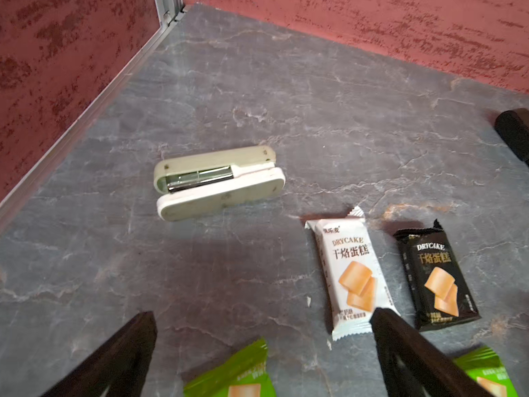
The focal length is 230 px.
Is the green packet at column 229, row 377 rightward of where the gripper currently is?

no

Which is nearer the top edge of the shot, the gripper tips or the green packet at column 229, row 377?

the gripper tips

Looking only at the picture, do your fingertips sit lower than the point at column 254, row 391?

no

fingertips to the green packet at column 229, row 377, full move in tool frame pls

left: 21 millimetres, down: 66 millimetres, forward: 12 millimetres

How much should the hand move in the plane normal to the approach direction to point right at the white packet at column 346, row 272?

right: 61 millimetres, down: 40 millimetres

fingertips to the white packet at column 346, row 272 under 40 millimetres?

no

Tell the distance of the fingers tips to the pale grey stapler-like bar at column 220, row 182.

108 millimetres

